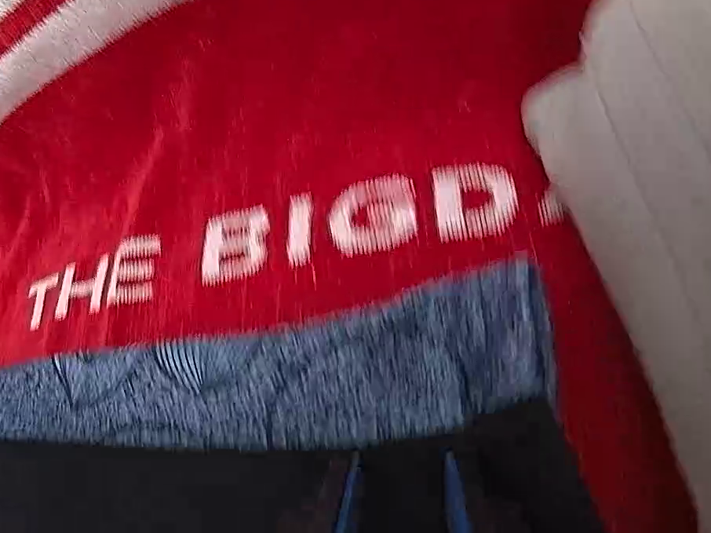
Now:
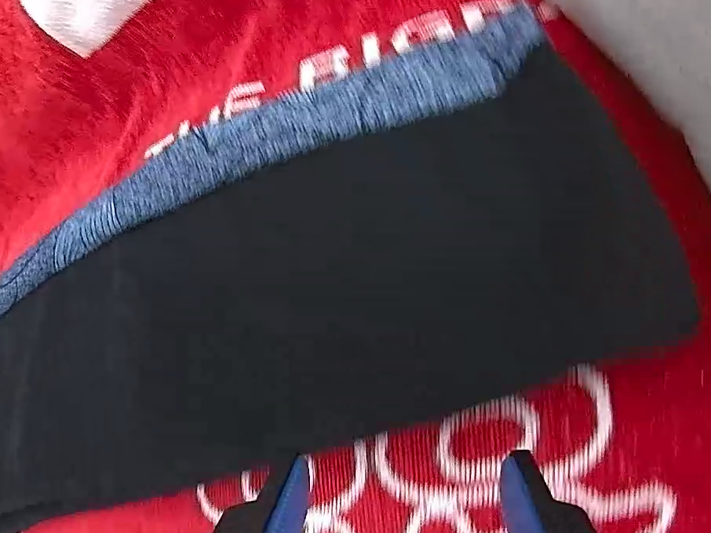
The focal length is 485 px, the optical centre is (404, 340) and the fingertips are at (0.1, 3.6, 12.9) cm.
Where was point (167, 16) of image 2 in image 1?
[57, 114]
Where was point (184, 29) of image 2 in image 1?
[78, 132]
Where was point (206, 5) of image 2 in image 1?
[104, 105]
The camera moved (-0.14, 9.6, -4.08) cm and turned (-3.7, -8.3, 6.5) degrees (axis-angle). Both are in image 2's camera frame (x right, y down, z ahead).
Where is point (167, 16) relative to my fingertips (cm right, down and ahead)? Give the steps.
Same point in image 1: (57, 114)
Lens distortion: too large to triangulate
Estimated depth ≈ 20.5 cm
Right of the camera ≈ -13.4 cm
Down from the camera ≈ -18.4 cm
Offset = (right, down, depth) − fingertips = (-13.4, -18.4, 20.5) − (0.1, 3.6, 12.9) = (-13.5, -22.0, 7.6) cm
Between the fingers? no
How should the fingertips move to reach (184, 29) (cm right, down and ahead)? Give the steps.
Same point in image 1: (78, 132)
Lens distortion: too large to triangulate
Estimated depth ≈ 21.6 cm
Right of the camera ≈ -12.7 cm
Down from the camera ≈ -18.0 cm
Offset = (right, down, depth) − fingertips = (-12.7, -18.0, 21.6) − (0.1, 3.6, 12.9) = (-12.8, -21.6, 8.7) cm
Between the fingers? no
